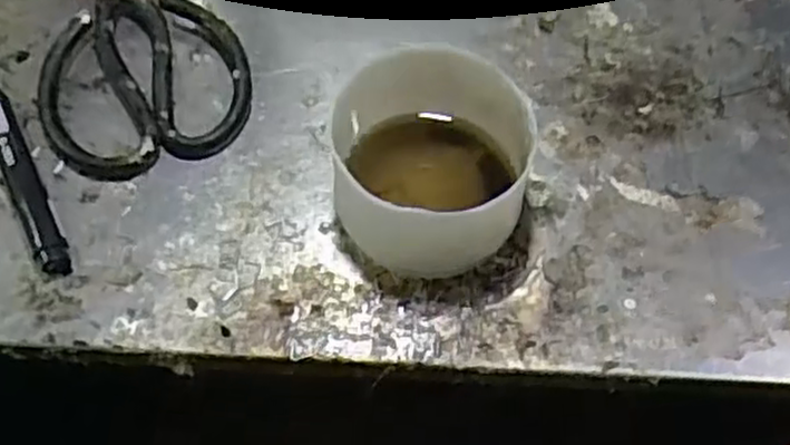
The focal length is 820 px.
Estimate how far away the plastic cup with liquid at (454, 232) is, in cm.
38.4
